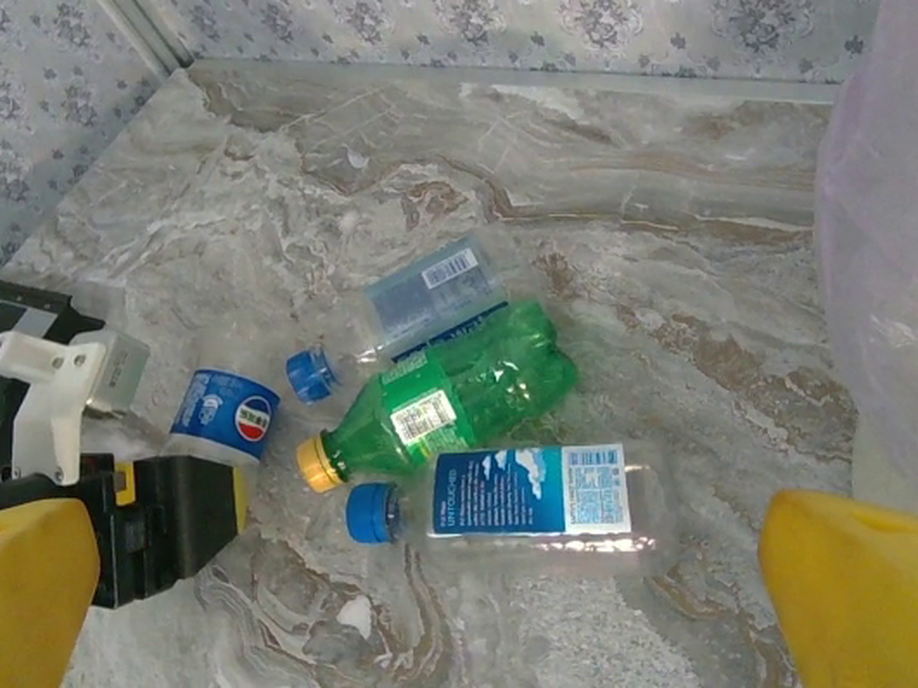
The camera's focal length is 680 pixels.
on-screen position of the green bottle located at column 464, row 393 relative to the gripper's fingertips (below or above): above
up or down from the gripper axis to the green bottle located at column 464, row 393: down
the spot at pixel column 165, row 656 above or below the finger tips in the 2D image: below
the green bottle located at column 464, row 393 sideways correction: right by 0.021 m
